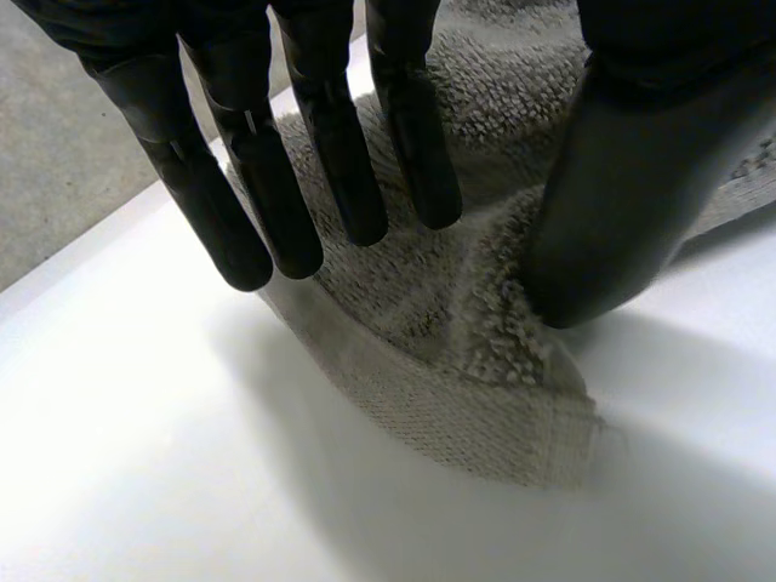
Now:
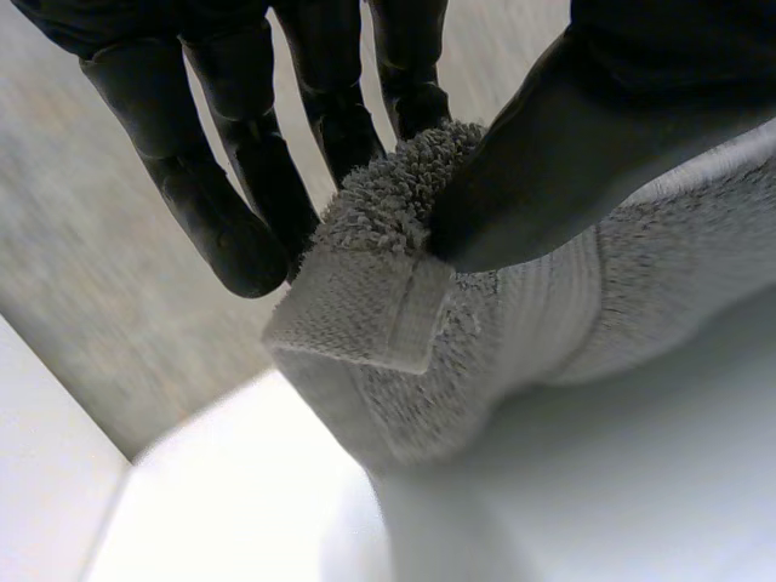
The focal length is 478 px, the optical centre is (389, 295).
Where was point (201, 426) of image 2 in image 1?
out of view
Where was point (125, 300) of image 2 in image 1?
out of view
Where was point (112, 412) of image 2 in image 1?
out of view
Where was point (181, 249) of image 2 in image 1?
out of view
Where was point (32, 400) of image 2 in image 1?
out of view
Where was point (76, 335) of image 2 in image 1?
out of view
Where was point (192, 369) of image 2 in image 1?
out of view
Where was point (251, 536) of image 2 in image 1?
out of view
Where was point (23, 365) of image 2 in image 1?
out of view
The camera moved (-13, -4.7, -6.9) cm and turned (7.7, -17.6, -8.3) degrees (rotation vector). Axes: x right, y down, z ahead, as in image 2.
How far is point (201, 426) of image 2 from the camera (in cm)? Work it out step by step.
Same point in image 1: out of view, so can't triangulate
Depth by eye: about 61.6 cm
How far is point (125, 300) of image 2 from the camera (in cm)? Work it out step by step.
Same point in image 1: out of view, so can't triangulate
Depth by eye: about 59.9 cm
